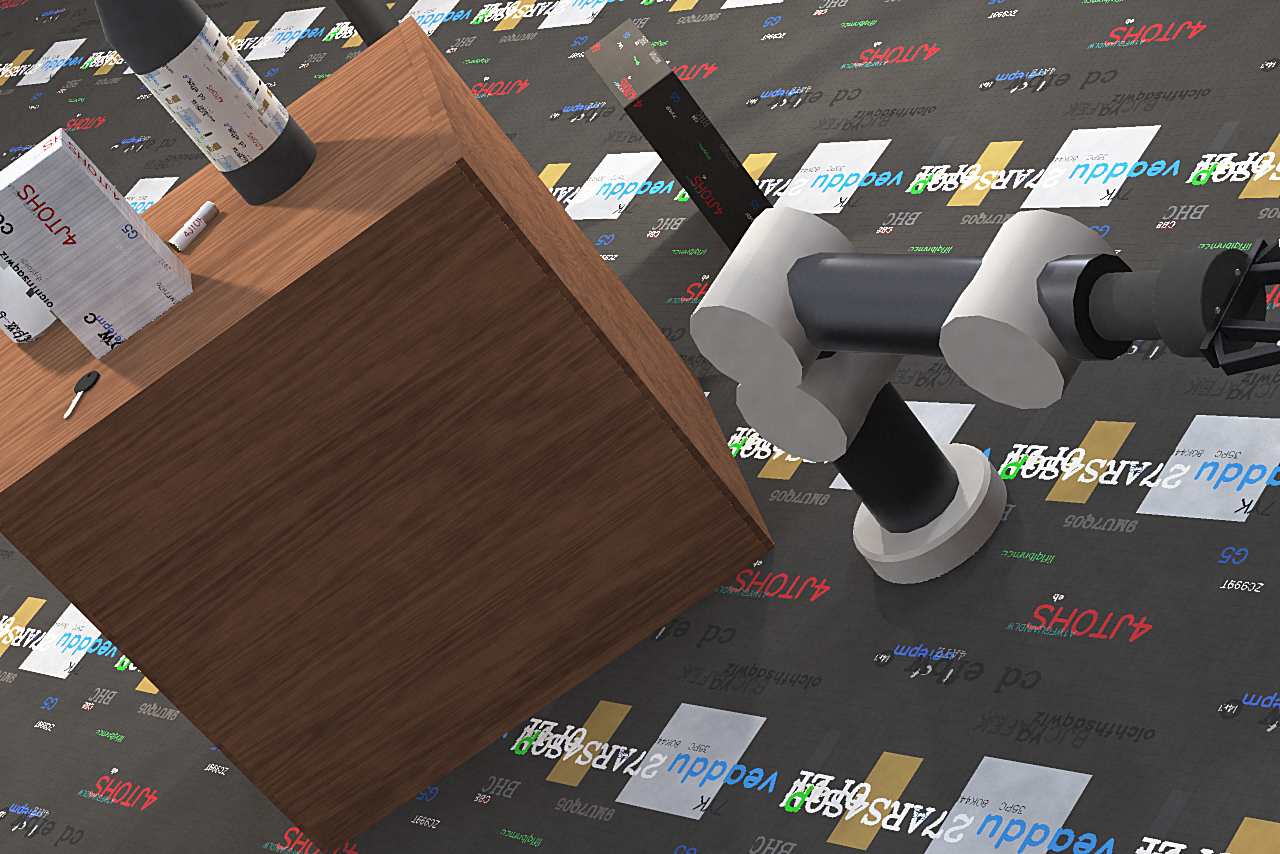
> the depth at the box at column 678, row 131?
A) 134 centimeters
B) 274 centimeters
C) 558 centimeters
D) 66 centimeters
B) 274 centimeters
> What is the true 3D distance from the battery at column 194, row 227 to the box at column 678, row 131?
A) 54 centimeters
B) 32 centimeters
A) 54 centimeters
> What's the z-distance of the key at column 82, row 389 from the camera?
A) 481 centimeters
B) 112 centimeters
C) 232 centimeters
C) 232 centimeters
> please estimate depth for the battery at column 194, row 227
A) 462 centimeters
B) 241 centimeters
C) 1695 centimeters
D) 885 centimeters
B) 241 centimeters
> I'd like the distance from the camera to pixel column 338, row 612.
A) 240 centimeters
B) 343 centimeters
A) 240 centimeters
> how far between the key at column 82, row 389 and pixel column 476, row 678
A) 42 centimeters
B) 21 centimeters
A) 42 centimeters
